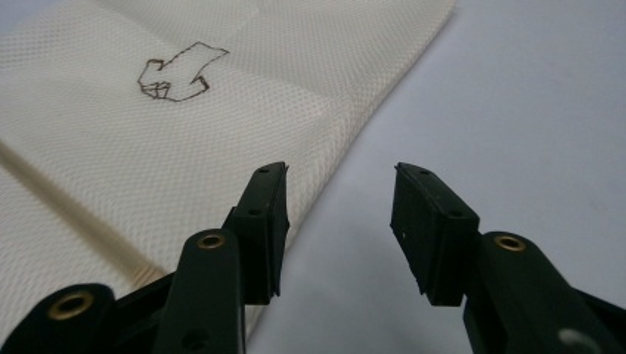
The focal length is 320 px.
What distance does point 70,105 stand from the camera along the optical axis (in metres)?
0.22

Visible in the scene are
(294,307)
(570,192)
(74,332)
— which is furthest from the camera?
(570,192)

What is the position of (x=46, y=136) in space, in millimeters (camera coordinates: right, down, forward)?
(-169, -26, 203)

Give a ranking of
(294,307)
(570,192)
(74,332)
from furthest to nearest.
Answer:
1. (570,192)
2. (294,307)
3. (74,332)

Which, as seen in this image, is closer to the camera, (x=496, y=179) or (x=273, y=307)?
(x=273, y=307)

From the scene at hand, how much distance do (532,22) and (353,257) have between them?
0.836 feet

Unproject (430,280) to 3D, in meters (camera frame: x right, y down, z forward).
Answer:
(0.030, 0.027, 0.082)

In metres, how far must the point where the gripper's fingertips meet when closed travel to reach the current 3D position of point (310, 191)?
0.06

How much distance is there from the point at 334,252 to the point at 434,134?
0.10m

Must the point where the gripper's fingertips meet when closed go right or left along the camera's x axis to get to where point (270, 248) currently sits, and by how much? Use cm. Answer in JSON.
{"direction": "left", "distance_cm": 1.9}

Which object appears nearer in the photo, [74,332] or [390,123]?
[74,332]

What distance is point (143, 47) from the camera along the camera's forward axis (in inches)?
9.84

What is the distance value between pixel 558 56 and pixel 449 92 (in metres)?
0.10

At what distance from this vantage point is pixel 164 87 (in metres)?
0.23

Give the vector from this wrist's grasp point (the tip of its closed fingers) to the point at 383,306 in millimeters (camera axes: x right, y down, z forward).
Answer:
(22, 50, 28)

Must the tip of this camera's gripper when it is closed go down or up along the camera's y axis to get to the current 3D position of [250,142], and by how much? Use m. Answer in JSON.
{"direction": "up", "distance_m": 0.028}

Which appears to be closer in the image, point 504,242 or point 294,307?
point 504,242

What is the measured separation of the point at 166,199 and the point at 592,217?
8.78 inches

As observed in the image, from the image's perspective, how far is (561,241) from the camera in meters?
0.15

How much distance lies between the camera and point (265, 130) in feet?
0.67

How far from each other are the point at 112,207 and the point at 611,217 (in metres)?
0.26

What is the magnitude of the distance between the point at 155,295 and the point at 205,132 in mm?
150

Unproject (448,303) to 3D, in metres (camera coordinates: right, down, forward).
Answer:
(0.035, 0.033, 0.082)

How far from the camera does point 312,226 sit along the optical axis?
16.2 centimetres

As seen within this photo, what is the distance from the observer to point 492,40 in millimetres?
248

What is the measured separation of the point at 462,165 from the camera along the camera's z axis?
0.18m

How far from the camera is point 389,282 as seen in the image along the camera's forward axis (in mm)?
145
